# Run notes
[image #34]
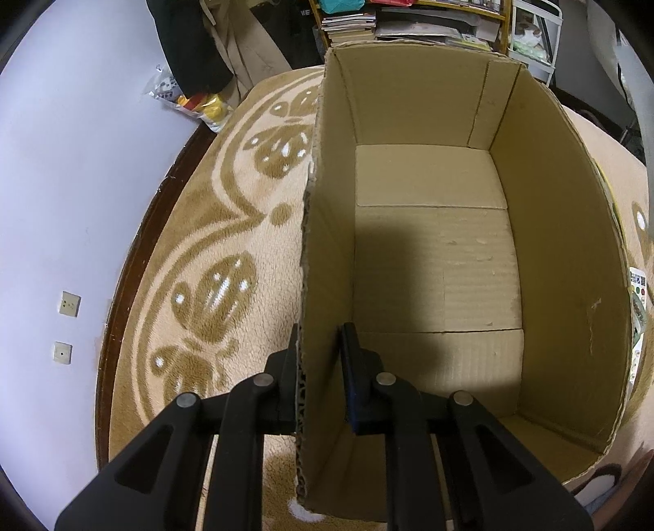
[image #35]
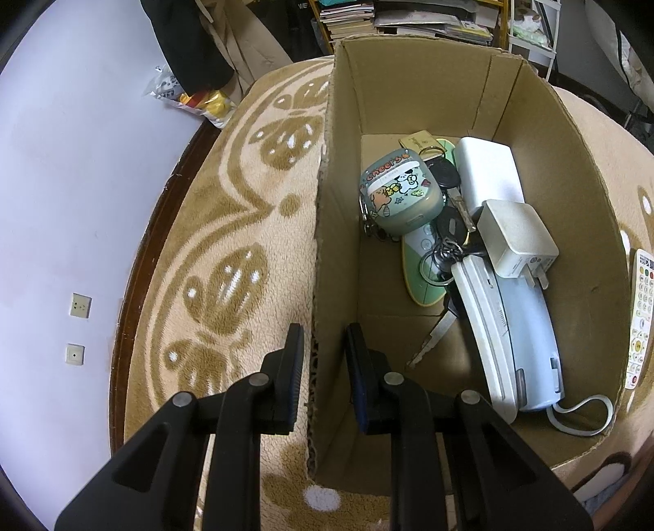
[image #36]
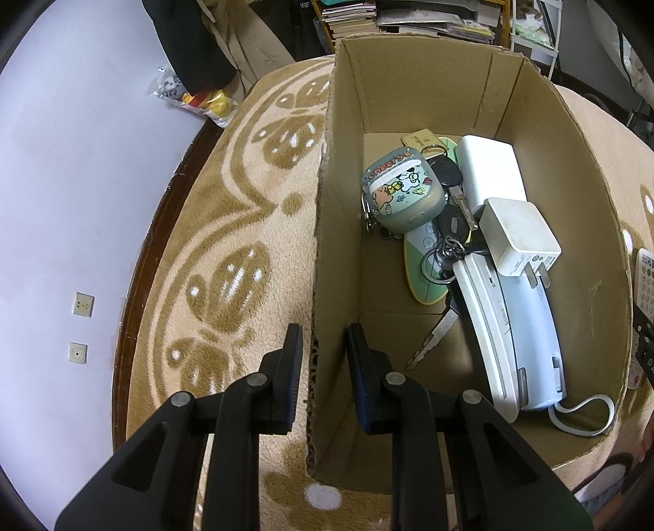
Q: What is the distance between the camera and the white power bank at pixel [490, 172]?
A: about 0.148 meters
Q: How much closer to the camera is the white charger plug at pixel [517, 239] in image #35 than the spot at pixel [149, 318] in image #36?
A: 0.159 meters
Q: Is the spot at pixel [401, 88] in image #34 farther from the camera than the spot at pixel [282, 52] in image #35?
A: no
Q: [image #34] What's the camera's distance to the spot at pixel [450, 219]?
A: about 0.182 meters
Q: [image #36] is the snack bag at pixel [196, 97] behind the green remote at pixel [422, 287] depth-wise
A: yes
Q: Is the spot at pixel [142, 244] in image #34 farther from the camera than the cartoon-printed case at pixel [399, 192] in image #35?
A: yes
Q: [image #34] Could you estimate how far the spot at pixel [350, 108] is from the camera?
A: about 0.172 meters
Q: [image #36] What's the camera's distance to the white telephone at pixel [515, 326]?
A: about 0.121 meters
